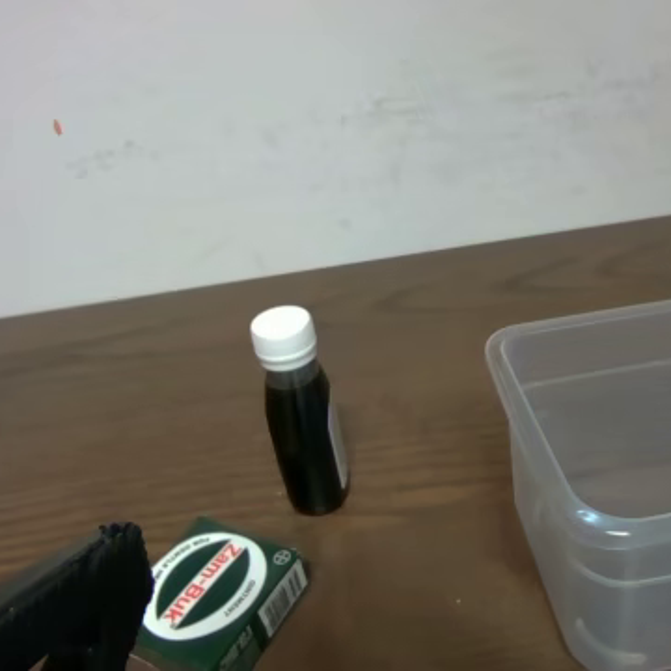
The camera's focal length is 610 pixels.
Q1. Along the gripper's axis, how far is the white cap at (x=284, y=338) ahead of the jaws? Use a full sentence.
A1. The fingertips would come level with the white cap at (x=284, y=338) after a forward move of 19.4 cm.

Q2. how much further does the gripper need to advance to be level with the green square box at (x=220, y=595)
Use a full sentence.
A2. Measured along the approach axis, the fingertips are short of the green square box at (x=220, y=595) by 12.3 cm.

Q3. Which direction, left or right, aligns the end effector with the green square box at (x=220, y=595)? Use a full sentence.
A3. Measured against the claw, the green square box at (x=220, y=595) lies left.

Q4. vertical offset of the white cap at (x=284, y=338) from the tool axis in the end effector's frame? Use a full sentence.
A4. In the gripper's own frame, the vertical correction needed to align with the white cap at (x=284, y=338) is 5.8 cm down.

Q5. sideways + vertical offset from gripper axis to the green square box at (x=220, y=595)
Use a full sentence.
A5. The in-plane displacement from the gripper axis to the green square box at (x=220, y=595) amounts to 9.0 cm left and 15.3 cm down.

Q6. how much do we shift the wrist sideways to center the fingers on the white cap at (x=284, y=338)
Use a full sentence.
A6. The horizontal offset in the image from the tool tip to the white cap at (x=284, y=338) is 6.6 cm left.

